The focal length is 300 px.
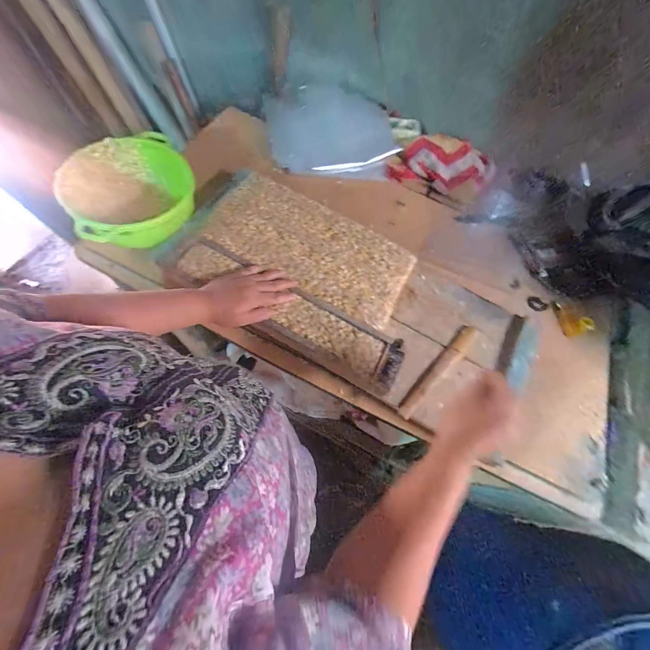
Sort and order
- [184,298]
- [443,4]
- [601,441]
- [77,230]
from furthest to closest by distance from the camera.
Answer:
[443,4] > [601,441] > [77,230] > [184,298]

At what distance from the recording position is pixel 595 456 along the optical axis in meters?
0.52

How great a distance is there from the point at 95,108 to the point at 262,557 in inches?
63.00

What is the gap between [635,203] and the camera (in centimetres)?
57.5

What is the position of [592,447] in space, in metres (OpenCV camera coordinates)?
(0.478, 0.219, 0.527)

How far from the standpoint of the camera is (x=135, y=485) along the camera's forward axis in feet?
0.55

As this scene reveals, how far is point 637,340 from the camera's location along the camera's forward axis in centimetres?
61.7

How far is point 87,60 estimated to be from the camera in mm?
963

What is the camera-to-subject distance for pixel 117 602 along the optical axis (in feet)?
0.43

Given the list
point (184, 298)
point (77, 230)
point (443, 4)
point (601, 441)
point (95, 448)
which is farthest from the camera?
point (443, 4)

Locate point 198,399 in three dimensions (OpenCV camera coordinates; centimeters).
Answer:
(-9.4, 5.5, 21.8)

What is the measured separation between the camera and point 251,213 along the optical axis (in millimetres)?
548

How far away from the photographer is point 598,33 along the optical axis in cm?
59.3

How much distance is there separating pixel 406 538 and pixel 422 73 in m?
0.98

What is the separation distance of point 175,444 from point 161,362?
0.07 metres

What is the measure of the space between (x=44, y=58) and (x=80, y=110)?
0.553ft

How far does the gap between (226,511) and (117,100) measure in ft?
4.80

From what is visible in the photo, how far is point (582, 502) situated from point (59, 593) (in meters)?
0.67

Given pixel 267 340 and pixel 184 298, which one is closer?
pixel 184 298

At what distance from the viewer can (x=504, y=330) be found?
56.7 centimetres

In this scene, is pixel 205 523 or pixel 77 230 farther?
pixel 77 230

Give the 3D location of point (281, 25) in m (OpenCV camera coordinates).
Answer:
(-0.079, -0.547, 0.539)

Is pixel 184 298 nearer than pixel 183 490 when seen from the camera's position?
No
